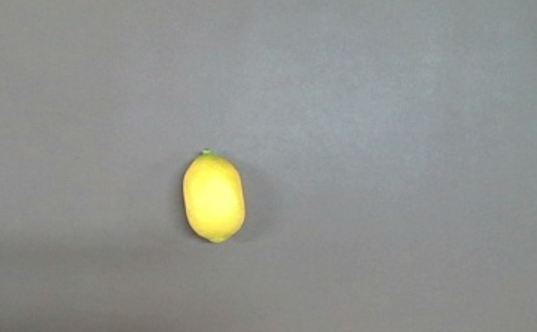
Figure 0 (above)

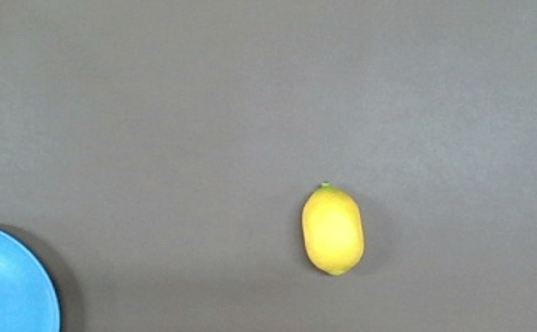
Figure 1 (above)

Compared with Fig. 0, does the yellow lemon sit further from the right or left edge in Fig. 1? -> left
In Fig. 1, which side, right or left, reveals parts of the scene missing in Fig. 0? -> left
